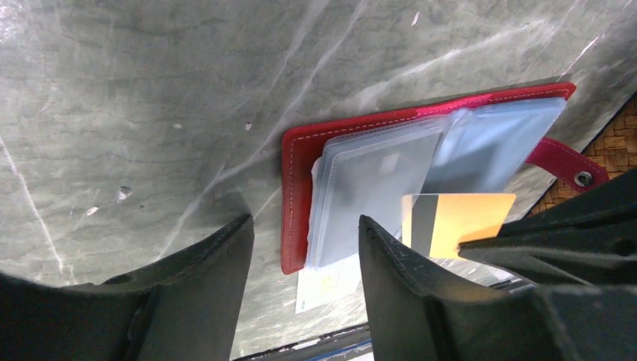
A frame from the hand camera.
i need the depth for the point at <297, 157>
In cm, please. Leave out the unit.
12.8
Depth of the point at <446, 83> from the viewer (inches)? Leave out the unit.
5.4
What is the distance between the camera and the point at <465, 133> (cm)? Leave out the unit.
15.4
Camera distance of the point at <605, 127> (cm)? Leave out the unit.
23.3
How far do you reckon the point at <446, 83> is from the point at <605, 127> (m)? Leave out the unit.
0.183
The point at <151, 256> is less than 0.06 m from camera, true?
No
